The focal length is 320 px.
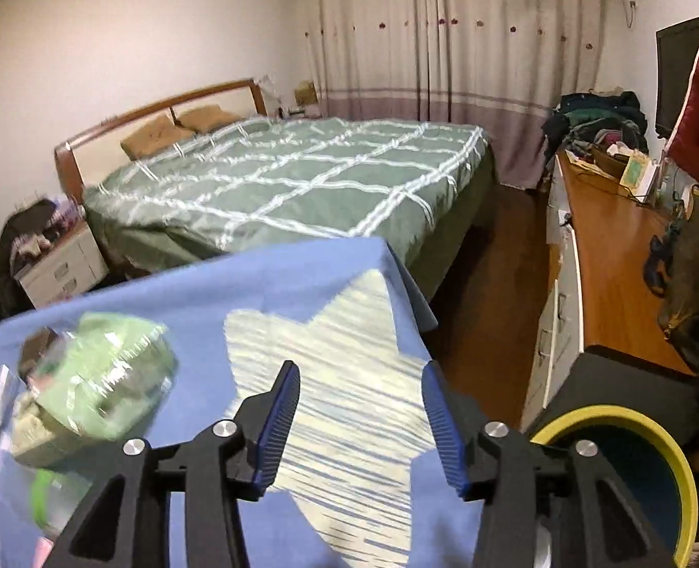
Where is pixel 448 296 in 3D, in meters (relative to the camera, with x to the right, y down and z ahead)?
(0.472, 0.060, 1.451)

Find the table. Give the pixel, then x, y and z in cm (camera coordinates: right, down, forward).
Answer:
(312,285), at (-3.3, 0.1, 27.8)

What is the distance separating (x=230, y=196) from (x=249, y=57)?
227.1 centimetres

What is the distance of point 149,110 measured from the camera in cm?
172.9

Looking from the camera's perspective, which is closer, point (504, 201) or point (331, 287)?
point (331, 287)

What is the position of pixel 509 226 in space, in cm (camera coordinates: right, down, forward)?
(109.2, -39.9, 193.6)

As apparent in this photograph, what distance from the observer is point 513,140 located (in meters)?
2.18

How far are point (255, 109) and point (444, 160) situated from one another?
86.53 inches

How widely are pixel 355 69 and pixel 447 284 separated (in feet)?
7.66

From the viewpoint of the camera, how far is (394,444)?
17.2cm

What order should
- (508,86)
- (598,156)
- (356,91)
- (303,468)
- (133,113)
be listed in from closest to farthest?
(303,468) → (598,156) → (133,113) → (508,86) → (356,91)

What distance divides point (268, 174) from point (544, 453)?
127.1cm

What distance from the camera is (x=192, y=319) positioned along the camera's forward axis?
264mm

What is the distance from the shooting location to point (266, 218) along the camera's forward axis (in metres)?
0.82

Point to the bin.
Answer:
(670, 448)

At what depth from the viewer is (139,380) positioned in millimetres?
198

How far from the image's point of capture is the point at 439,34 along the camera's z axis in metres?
1.97

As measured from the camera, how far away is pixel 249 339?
24.4 centimetres

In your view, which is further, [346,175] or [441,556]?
[346,175]
